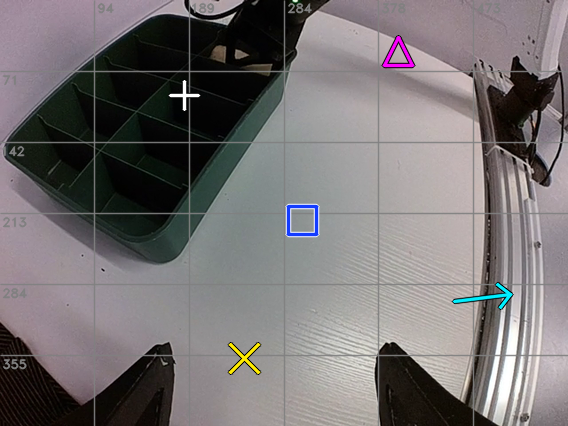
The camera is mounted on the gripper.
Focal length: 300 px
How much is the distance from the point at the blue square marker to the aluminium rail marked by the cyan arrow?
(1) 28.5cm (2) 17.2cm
1
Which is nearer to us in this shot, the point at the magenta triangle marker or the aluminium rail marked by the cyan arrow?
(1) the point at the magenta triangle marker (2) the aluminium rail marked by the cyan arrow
2
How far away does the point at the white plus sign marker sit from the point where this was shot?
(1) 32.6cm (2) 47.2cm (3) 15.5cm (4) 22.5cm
1
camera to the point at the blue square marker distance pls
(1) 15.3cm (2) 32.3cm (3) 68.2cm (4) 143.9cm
2
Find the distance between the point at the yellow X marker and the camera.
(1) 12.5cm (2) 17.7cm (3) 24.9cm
3
